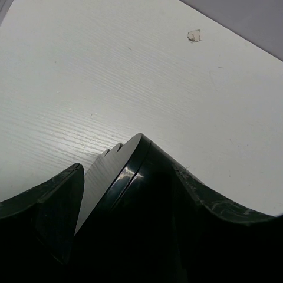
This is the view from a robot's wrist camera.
point 69,134 depth from viewpoint (cm) ... 31
point 9,38 vs the small scrap at pixel 194,36 farther ... small scrap at pixel 194,36
point 148,41 depth from viewpoint (cm) ... 37
